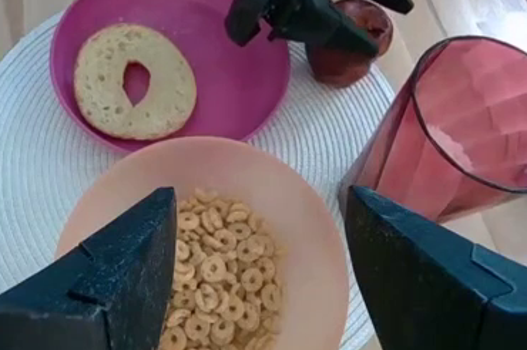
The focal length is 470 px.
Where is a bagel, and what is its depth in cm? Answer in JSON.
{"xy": [133, 81], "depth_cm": 38.2}
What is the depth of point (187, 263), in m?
0.302
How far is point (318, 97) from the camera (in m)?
0.414
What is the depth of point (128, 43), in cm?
38.2
